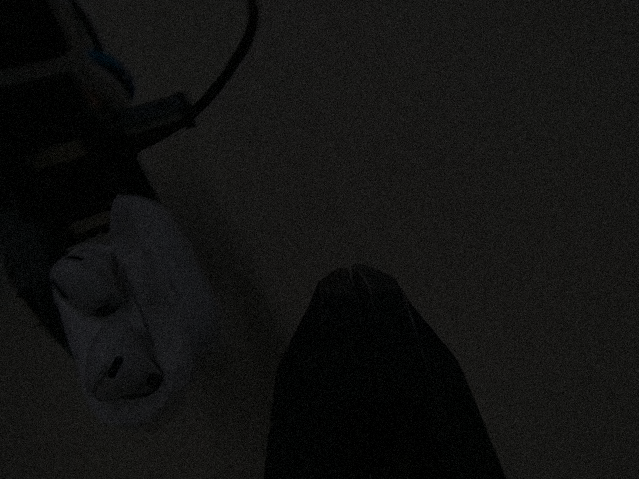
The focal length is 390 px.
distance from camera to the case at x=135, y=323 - 10cm
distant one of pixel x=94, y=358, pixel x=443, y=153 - pixel x=443, y=153
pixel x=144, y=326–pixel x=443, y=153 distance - 29cm
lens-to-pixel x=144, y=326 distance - 9cm
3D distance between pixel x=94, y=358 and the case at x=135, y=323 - 1cm
